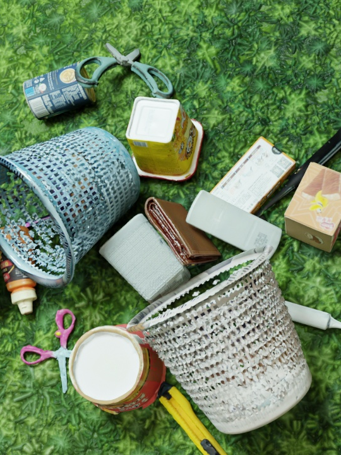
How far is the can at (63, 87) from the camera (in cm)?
104.8
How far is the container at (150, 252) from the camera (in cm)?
91.2
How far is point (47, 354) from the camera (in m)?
0.928
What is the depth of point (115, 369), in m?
0.804
